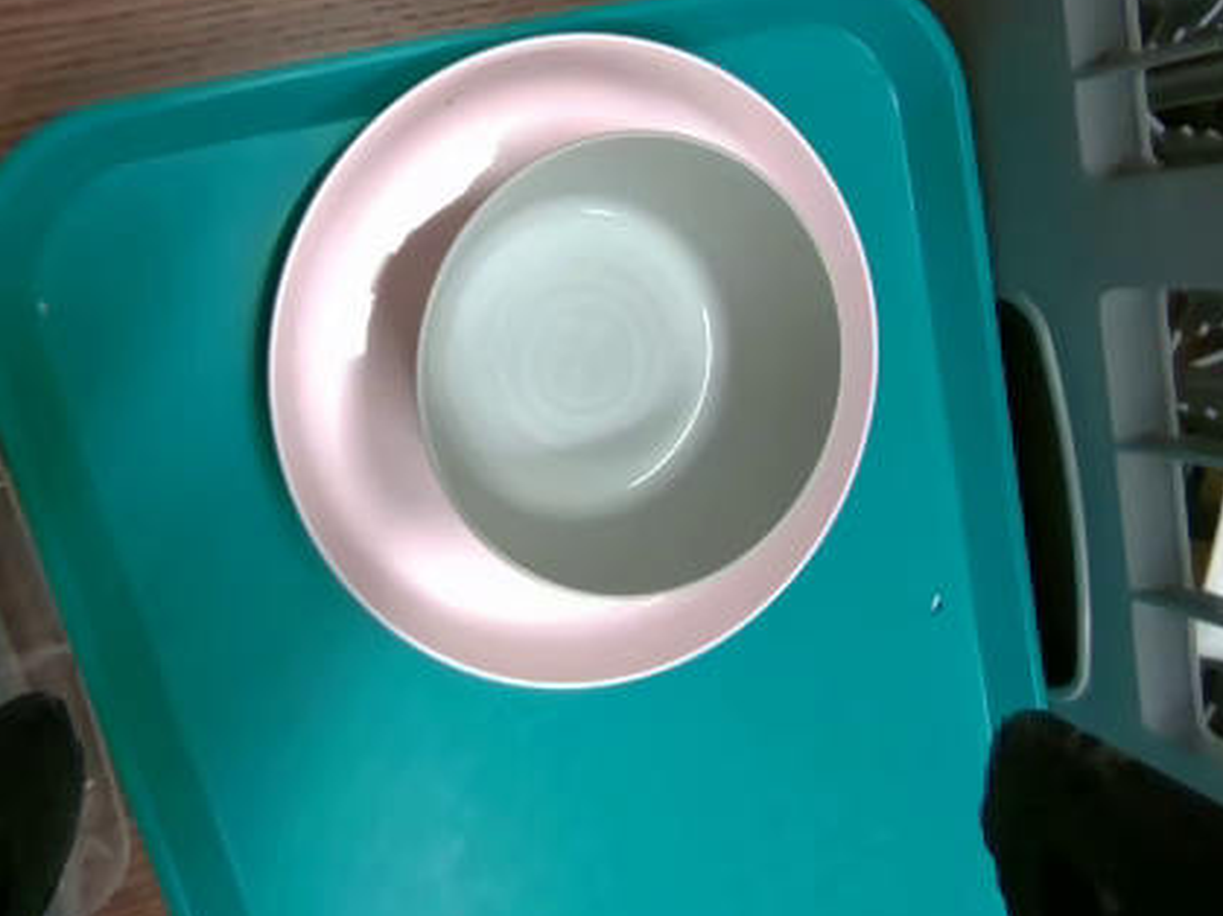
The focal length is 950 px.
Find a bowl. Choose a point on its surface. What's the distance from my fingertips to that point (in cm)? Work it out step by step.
Where the fingertips would meet: pixel (527, 746), depth: about 9.5 cm
Bowl: pixel (629, 348), depth: about 29.4 cm
Forward = object depth - fingertip depth = 29.4 - 9.5 = 19.9 cm
Right of the fingertips: about 2.9 cm
Down from the fingertips: about -5.3 cm
Distance = sqrt(forward^2 + right^2 + down^2) = sqrt(19.9^2 + 2.9^2 + (-5.3)^2) = 20.8 cm
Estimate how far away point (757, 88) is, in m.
0.302
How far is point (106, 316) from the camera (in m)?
0.248
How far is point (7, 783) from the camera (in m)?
0.083
